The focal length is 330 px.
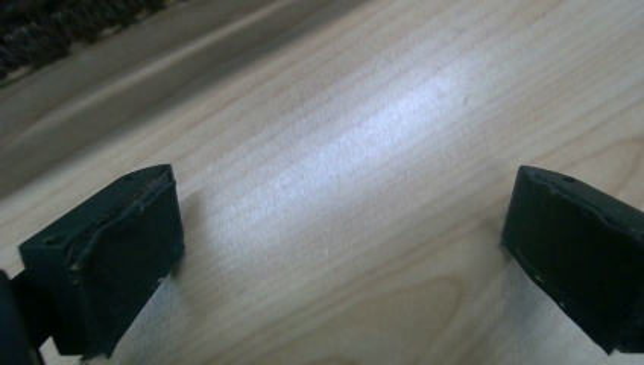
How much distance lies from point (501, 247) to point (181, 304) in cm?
9.5

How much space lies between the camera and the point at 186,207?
0.100 m

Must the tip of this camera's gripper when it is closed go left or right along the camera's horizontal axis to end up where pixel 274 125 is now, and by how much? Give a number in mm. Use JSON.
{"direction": "left", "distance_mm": 21}

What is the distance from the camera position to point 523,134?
11.0cm

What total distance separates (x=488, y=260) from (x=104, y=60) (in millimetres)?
144

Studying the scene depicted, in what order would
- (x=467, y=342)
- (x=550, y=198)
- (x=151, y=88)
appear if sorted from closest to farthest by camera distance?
(x=550, y=198)
(x=467, y=342)
(x=151, y=88)

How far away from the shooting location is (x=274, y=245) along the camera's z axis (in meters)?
0.097

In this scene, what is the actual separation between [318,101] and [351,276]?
0.058 m

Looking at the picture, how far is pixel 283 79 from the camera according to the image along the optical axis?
0.375 ft

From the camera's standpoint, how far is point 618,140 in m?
0.110

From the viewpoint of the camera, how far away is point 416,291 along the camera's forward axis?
0.310 feet

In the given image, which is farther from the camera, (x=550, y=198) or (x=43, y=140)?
(x=43, y=140)

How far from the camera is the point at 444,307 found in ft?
0.305

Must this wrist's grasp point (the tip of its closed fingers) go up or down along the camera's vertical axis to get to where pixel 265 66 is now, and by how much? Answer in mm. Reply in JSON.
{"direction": "up", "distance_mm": 36}

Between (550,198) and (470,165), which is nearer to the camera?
(550,198)

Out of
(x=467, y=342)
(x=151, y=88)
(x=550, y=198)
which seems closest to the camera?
(x=550, y=198)

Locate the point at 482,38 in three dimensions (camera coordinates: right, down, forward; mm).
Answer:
(59, -53, 121)

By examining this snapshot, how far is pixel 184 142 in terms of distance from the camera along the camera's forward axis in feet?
0.350

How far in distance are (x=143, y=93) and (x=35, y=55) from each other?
38 mm

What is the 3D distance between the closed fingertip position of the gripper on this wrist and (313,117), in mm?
19

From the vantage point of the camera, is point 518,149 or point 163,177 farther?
point 518,149

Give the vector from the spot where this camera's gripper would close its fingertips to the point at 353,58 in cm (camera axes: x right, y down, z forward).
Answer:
(0.6, -4.0, 1.0)

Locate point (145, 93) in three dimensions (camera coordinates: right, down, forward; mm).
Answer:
(-60, -30, 111)

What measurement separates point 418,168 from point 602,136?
0.065 m

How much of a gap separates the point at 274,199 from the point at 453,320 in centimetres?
6.2

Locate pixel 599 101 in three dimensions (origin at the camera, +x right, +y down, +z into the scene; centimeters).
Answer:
(9.7, -2.8, 11.4)

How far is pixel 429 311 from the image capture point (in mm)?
93
